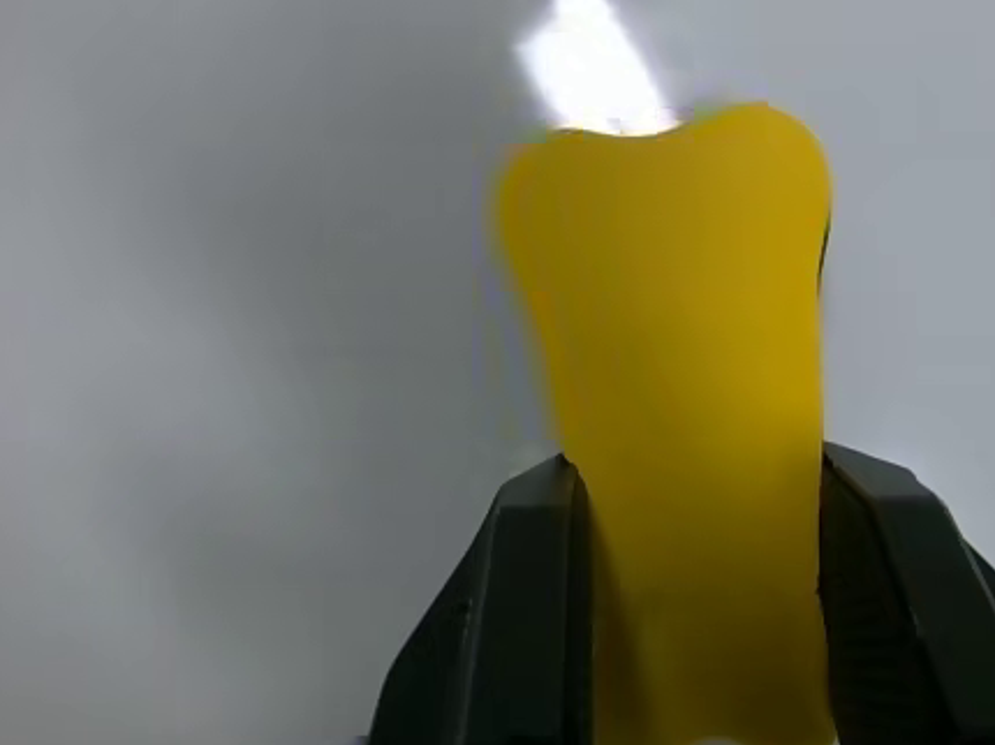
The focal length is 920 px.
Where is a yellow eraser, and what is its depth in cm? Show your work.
Pixel: (679, 406)
Endpoints: (659, 135), (692, 743)
Apparent size = √((692 − 659)² + (743 − 135)²) = 609 px
Actual size ≈ 6.1 cm
Distance = focal length × actual size / apparent size = 920 × 6.1 / 609 = 9.2 cm
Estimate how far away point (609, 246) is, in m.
0.089
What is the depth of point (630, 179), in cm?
8.8
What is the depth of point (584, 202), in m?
0.088
